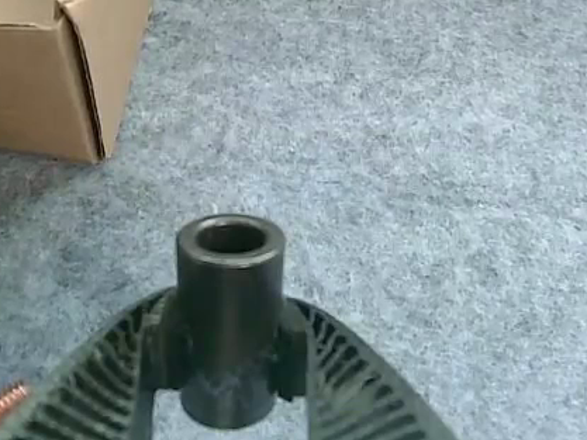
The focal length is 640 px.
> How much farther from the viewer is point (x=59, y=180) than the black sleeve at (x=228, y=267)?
About 90 mm.
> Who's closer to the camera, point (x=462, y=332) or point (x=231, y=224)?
Point (x=231, y=224).
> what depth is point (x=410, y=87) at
About 227 mm.
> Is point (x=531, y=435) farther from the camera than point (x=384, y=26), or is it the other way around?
Point (x=384, y=26).
